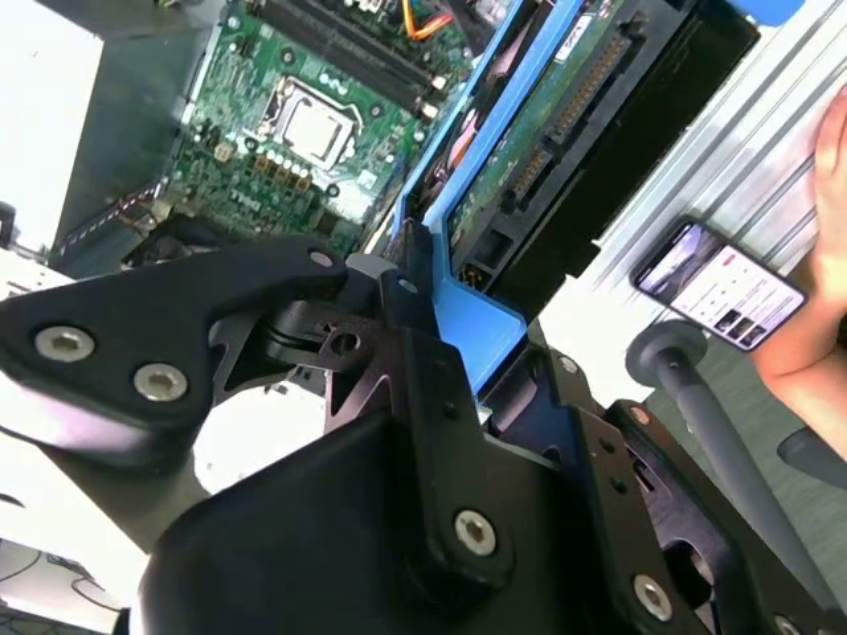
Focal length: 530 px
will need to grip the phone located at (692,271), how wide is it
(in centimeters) 8cm.
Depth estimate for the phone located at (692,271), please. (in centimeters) 48cm.
